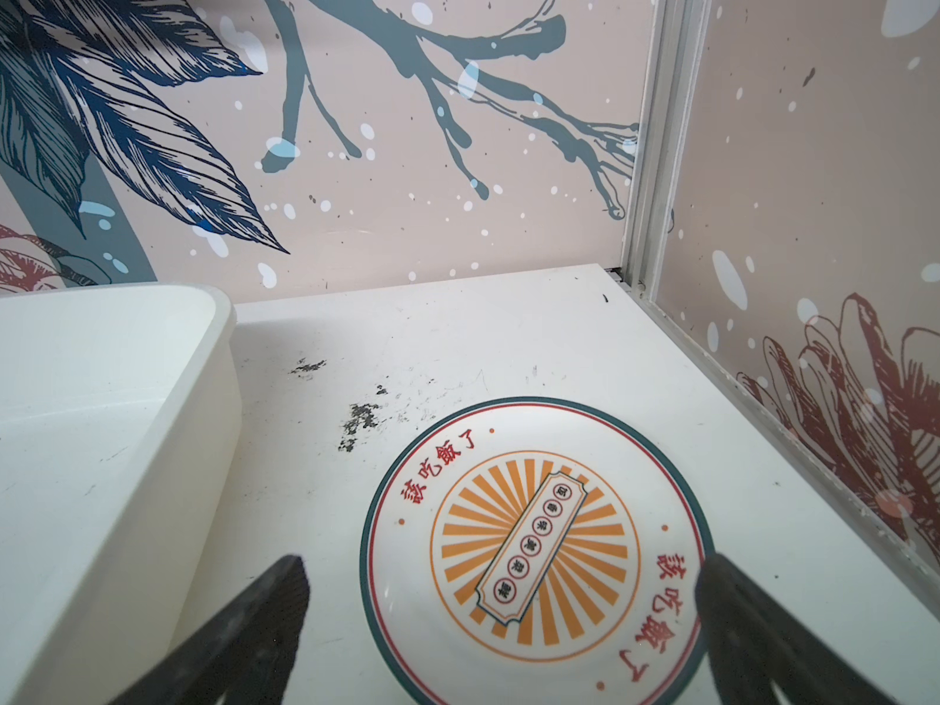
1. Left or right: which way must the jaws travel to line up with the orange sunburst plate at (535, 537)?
Right.
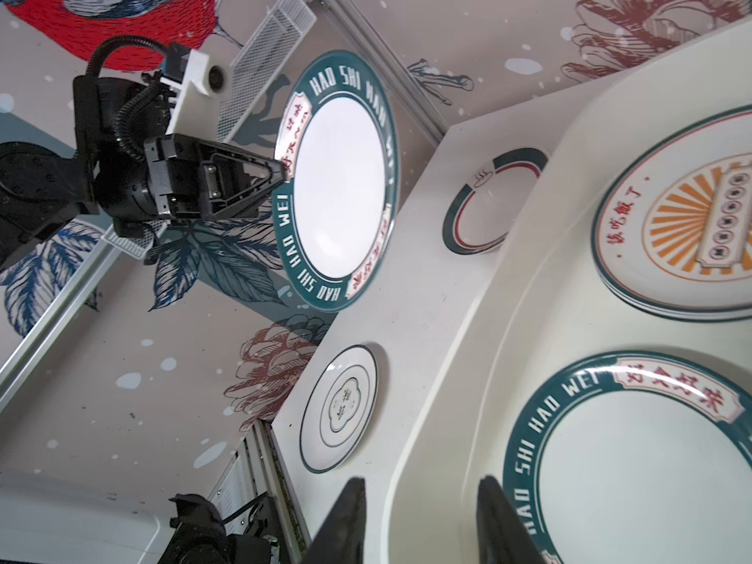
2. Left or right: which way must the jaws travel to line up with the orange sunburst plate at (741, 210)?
Right.
